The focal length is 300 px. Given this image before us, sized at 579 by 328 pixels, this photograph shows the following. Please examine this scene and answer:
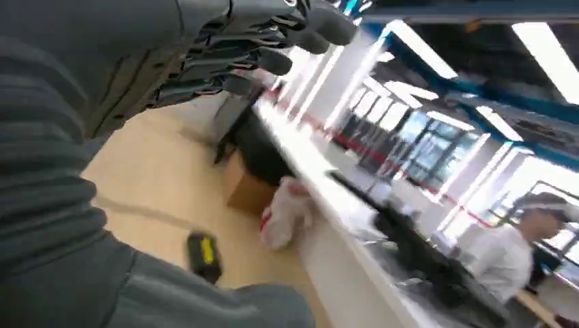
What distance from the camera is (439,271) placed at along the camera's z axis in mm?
371

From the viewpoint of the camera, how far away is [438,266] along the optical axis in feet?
1.218
